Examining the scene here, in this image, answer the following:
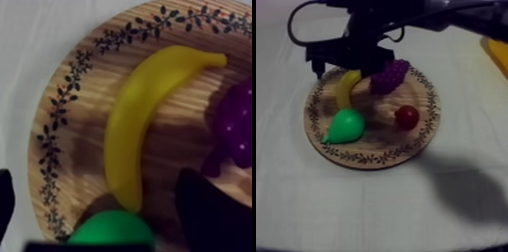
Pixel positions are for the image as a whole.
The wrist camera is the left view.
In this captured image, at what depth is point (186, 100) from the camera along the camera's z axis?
221 mm

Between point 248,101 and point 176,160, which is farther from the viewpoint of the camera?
point 176,160

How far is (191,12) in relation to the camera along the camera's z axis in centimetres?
20.9

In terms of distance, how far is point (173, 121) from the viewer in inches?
8.80

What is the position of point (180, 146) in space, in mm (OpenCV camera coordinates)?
(45, 17, 223)

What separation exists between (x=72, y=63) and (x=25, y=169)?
0.117 meters

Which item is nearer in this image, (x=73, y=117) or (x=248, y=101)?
(x=248, y=101)

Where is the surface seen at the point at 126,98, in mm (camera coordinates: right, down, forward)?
(0, -21, 199)

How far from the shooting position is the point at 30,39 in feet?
0.831

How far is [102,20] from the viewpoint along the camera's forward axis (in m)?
0.235

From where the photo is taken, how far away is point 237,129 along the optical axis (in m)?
0.170

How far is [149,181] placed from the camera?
229 millimetres

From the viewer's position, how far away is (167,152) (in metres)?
0.225

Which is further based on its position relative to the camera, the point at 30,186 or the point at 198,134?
the point at 30,186

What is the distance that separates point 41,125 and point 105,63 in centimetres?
8.3

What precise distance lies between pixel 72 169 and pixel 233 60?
17.0cm

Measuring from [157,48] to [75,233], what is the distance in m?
0.165

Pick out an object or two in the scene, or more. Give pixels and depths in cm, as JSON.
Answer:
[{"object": "pear", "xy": [111, 229], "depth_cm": 18.9}, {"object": "banana", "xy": [142, 115], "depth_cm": 19.8}]
